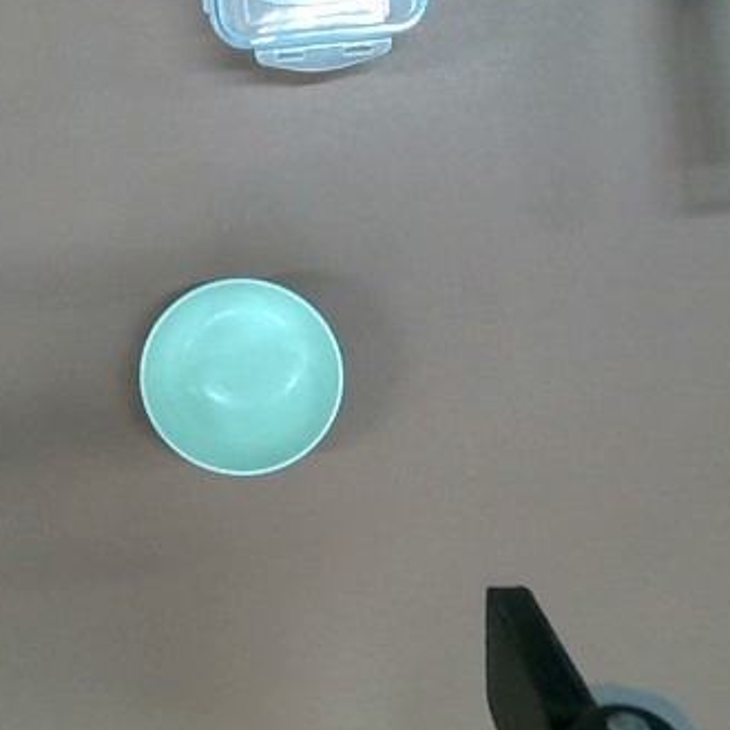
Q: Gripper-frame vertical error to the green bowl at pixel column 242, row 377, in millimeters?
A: Down by 52 mm
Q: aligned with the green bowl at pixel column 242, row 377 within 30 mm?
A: No
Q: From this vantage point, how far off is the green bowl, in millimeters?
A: Approx. 613 mm
